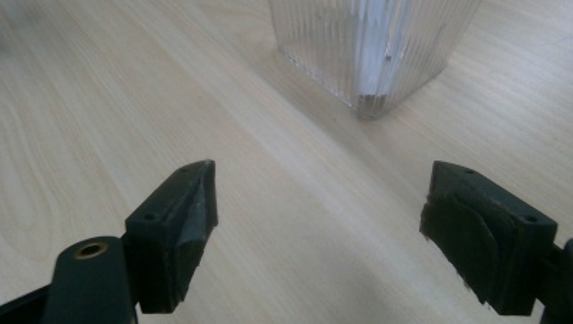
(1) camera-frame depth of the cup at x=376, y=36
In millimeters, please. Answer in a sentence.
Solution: That's 142mm.
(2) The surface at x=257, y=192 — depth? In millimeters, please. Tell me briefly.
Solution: Estimated at 175mm.
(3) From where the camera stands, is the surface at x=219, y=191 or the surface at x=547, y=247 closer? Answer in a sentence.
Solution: The surface at x=547, y=247 sits closer.
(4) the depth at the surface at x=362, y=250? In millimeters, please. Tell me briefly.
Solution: 155mm.
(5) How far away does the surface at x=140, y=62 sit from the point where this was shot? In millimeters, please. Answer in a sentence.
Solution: Its depth is about 238mm.
